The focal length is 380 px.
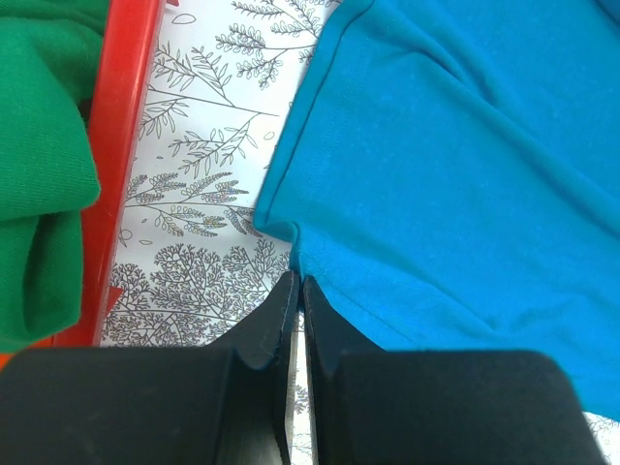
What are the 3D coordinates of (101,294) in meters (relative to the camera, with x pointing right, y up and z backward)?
(-0.072, -0.021, -0.135)

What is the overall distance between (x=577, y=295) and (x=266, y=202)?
23.1 cm

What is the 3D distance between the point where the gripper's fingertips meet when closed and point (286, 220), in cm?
7.3

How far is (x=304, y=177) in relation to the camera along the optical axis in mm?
215

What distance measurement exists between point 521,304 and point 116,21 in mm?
278

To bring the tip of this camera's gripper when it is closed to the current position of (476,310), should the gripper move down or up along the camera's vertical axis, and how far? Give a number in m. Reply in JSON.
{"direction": "down", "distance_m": 0.032}

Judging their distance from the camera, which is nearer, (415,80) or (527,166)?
(415,80)

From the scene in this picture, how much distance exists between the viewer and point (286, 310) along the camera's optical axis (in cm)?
10.2

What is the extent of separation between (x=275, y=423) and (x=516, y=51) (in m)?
0.251

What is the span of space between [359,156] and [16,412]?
20.5 centimetres

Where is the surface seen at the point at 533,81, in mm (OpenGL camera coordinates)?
(140, 94, -228)

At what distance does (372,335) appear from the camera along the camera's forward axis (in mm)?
241

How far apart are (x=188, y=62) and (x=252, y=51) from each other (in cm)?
3.3

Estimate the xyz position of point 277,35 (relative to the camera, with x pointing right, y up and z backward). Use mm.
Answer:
(-13, 105, -197)

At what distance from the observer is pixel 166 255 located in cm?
21.0

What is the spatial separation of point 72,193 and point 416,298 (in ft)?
0.670

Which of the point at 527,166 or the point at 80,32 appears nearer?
the point at 80,32

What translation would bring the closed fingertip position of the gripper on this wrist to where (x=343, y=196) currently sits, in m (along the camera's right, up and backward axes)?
(0.025, 0.041, -0.070)

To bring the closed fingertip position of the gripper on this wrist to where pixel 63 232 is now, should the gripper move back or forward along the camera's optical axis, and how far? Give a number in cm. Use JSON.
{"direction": "back", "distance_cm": 3.9}

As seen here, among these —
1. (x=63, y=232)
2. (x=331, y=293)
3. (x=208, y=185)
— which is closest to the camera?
(x=63, y=232)

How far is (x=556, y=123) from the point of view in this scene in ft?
0.777

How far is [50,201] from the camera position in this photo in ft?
0.301

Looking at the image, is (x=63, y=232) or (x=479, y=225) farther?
(x=479, y=225)

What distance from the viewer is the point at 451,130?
22.3 centimetres

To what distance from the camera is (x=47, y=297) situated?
10.8 centimetres

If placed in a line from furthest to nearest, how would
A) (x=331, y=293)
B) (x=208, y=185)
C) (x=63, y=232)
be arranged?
1. (x=331, y=293)
2. (x=208, y=185)
3. (x=63, y=232)

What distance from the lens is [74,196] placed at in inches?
3.74
